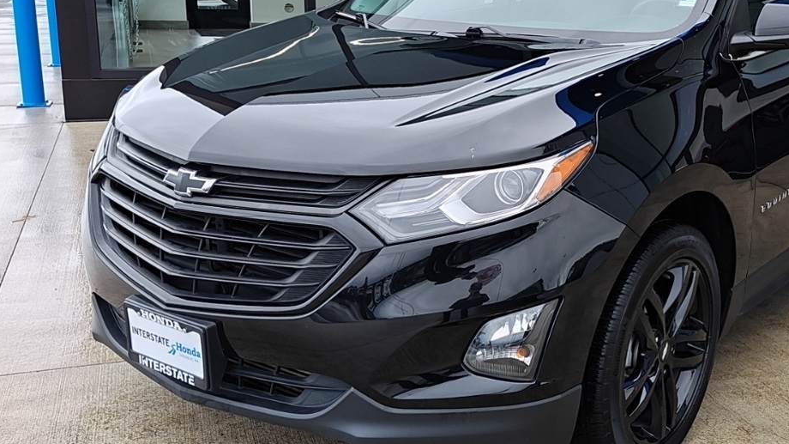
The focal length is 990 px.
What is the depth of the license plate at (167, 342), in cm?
242.5
